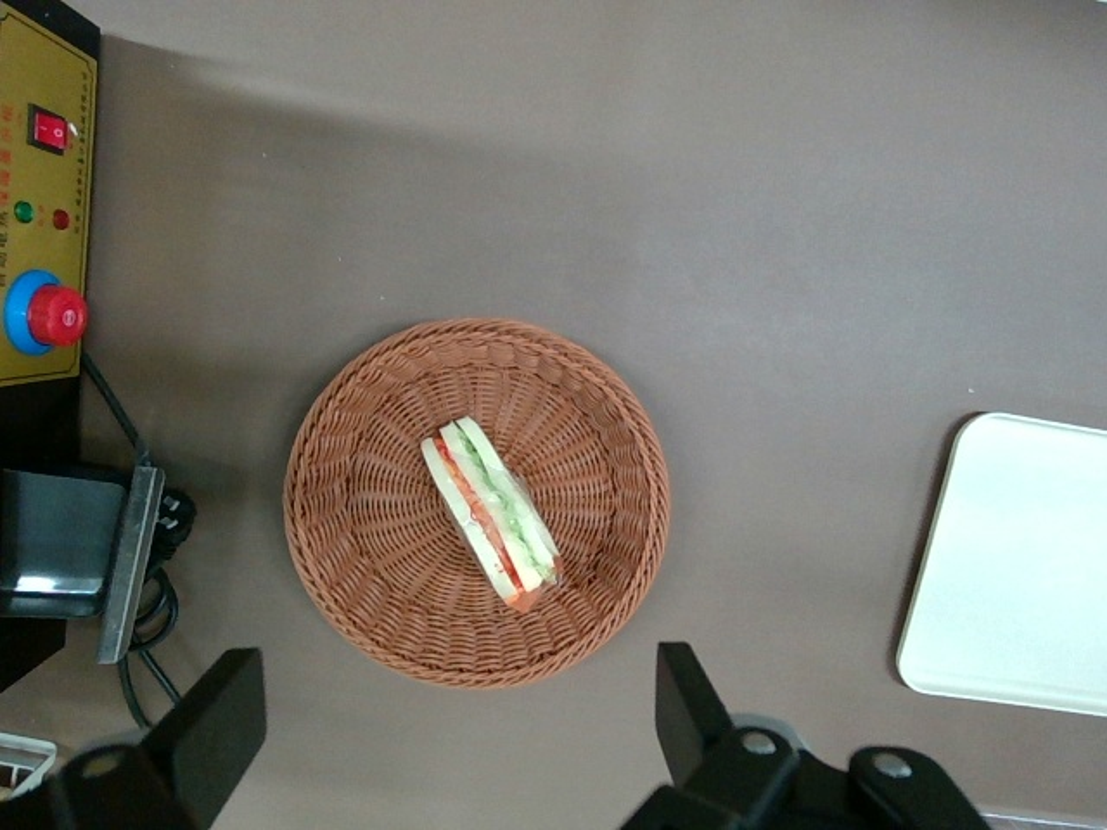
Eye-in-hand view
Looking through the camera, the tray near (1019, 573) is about 23.9 inches away.
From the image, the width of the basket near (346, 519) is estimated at 11.4 inches.
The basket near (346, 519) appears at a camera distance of 21.6 inches.
